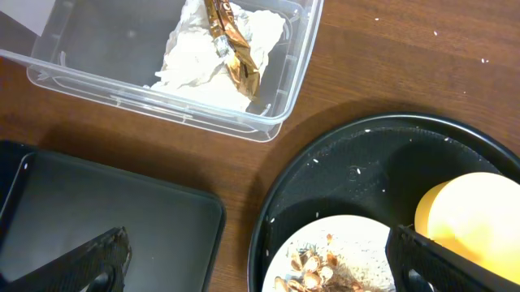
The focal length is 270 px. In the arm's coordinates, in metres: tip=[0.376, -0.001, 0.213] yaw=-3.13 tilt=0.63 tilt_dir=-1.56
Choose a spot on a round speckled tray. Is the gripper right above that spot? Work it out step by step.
Round speckled tray: at (363, 173)
Going straight down, the gripper lands at: (257, 207)
Offset right in the image ≈ 0.126 m
Offset up in the image ≈ 0.042 m
Image right, in the arm's axes = (cos(yaw), sin(yaw)) = (cos(-3.13), sin(-3.13)) = (-1.000, -0.012)
Image up, in the arm's axes = (-sin(yaw), cos(yaw)) = (0.012, -1.000)
Move = offset right * image right + offset up * image up = 0.126 * (-1.000, -0.012) + 0.042 * (0.012, -1.000) = (-0.125, -0.044) m
Target = tip + move = (0.376, -0.001) + (-0.125, -0.044) = (0.251, -0.045) m
Length of the move = sqrt((-0.125)^2 + (-0.044)^2) = 0.133 m
Lined up (within 0.02 m)? 0.133 >= 0.02, so no
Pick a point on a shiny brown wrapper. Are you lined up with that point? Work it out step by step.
Shiny brown wrapper: at (242, 69)
Going straight down, the gripper lands at: (257, 207)
Offset right in the image ≈ -0.020 m
Offset up in the image ≈ 0.152 m
Image right, in the arm's axes = (cos(yaw), sin(yaw)) = (cos(-3.13), sin(-3.13)) = (-1.000, -0.012)
Image up, in the arm's axes = (-sin(yaw), cos(yaw)) = (0.012, -1.000)
Move = offset right * image right + offset up * image up = -0.020 * (-1.000, -0.012) + 0.152 * (0.012, -1.000) = (0.022, -0.152) m
Target = tip + move = (0.376, -0.001) + (0.022, -0.152) = (0.398, -0.153) m
Length of the move = sqrt(0.022^2 + (-0.152)^2) = 0.154 m
Lined up (within 0.02 m)? 0.154 >= 0.02, so no
